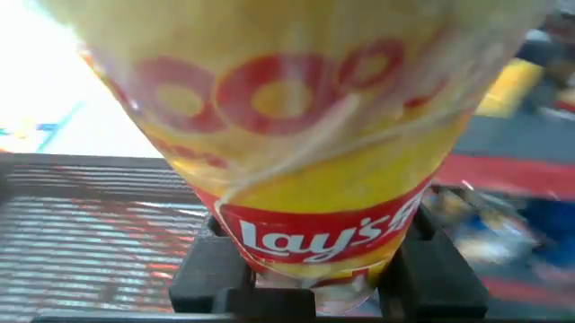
**Question:** Along the viewing direction, how far away is pixel [95, 230]? Use cm.
**Answer:** Seen from the camera, pixel [95, 230] lies at a depth of 44.2 cm.

**Question:** If I'm looking through this camera, how far away is pixel [92, 172]? Use cm.
**Answer:** Pixel [92, 172] has a depth from the camera of 42.8 cm.

**Question:** Distance of pixel [516, 162] from the lens? Use cm.
**Answer:** The photo places pixel [516, 162] at a depth of 34.1 cm.

**Question:** Need depth of pixel [19, 303] from the camera. Use cm.
**Answer:** The depth of pixel [19, 303] is 39.0 cm.

**Question:** Is it pixel [521, 172] or pixel [103, 261] that's farther from the camera?
**Answer:** Between pixel [521, 172] and pixel [103, 261], the object deeper in the scene is pixel [103, 261].

